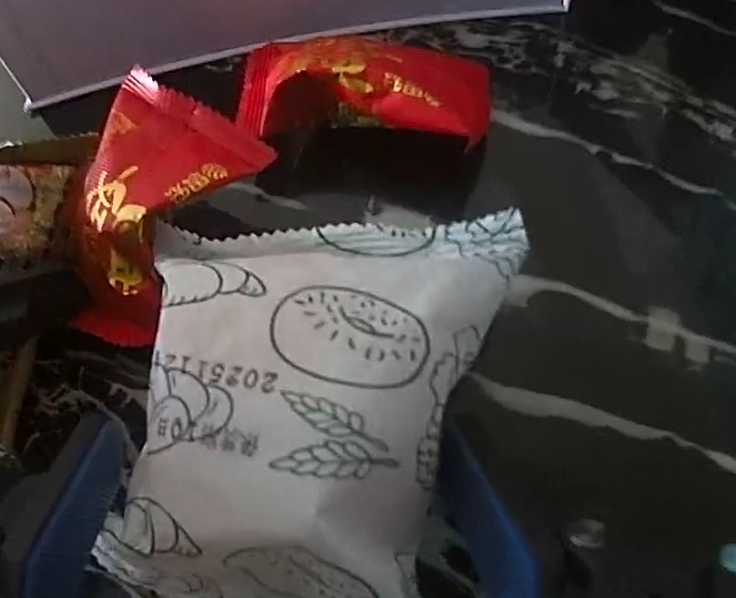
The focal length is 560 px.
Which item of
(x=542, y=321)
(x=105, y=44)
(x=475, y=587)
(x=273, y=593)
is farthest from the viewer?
(x=105, y=44)

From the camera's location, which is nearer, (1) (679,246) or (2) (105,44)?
(1) (679,246)

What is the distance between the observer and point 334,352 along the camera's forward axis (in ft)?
0.31

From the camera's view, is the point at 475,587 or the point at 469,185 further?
the point at 469,185

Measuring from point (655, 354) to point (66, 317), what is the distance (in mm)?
157

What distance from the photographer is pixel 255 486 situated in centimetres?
8.5

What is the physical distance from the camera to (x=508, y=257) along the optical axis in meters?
0.11

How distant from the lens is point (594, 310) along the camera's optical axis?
0.14 meters

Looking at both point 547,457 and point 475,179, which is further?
point 475,179

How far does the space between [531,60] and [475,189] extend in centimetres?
6.4

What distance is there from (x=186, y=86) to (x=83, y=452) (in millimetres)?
146

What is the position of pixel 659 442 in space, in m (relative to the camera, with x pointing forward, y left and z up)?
(0.125, -0.075, -0.036)

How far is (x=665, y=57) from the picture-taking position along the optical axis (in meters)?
0.18

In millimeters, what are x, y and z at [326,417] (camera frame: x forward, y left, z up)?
(89, 6, -19)

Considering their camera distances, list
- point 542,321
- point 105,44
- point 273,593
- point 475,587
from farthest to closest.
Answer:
1. point 105,44
2. point 542,321
3. point 475,587
4. point 273,593

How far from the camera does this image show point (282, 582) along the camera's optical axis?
0.09 metres

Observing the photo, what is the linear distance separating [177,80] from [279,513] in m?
0.17

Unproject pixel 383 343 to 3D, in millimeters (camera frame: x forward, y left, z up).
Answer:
(96, -3, -8)

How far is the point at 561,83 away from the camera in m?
0.18

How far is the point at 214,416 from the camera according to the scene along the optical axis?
0.296ft

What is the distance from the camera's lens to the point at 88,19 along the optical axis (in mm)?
160

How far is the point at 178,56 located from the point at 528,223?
0.453ft

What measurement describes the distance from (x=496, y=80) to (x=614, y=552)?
15.2cm
